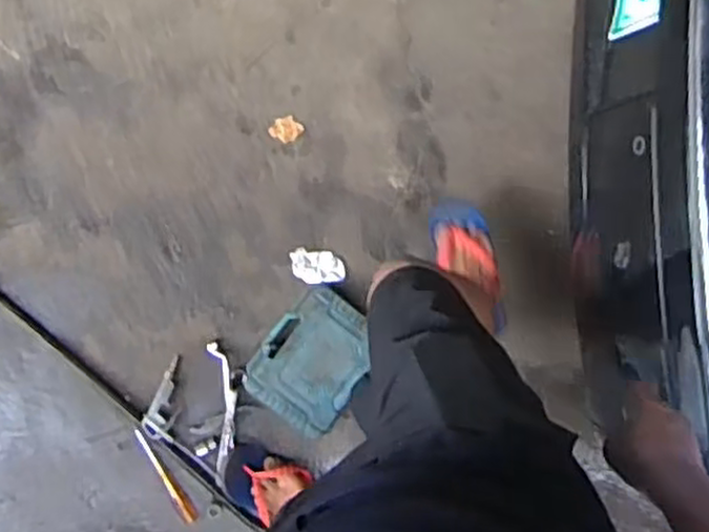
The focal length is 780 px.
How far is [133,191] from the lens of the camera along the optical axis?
1.390m

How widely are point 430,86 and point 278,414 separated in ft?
2.188

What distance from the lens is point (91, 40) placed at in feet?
4.546

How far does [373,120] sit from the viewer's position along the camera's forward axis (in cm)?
147.6

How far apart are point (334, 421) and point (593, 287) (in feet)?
1.677

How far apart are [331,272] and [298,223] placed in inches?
4.28

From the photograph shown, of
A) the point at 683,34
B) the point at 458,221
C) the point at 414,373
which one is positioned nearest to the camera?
the point at 414,373

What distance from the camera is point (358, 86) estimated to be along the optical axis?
1.475m

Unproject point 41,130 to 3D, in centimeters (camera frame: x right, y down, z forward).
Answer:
(-55.7, -24.0, 137.1)

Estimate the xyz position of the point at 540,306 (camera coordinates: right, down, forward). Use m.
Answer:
(0.346, 0.076, 1.482)

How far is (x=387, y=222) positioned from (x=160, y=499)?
0.644m

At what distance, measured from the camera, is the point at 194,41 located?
142.7 centimetres

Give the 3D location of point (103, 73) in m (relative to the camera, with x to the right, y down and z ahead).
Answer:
(-0.451, -0.346, 1.389)

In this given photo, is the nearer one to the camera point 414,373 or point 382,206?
point 414,373

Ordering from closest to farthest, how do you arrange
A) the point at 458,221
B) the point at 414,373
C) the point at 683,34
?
1. the point at 414,373
2. the point at 683,34
3. the point at 458,221

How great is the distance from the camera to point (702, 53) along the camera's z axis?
32.54 inches

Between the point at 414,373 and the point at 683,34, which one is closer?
the point at 414,373

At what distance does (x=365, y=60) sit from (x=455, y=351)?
893mm

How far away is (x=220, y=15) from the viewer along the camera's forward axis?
1431mm

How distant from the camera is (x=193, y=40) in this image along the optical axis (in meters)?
1.427

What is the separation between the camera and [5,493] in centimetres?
133.4

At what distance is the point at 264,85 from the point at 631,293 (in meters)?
0.749

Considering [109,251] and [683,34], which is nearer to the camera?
[683,34]
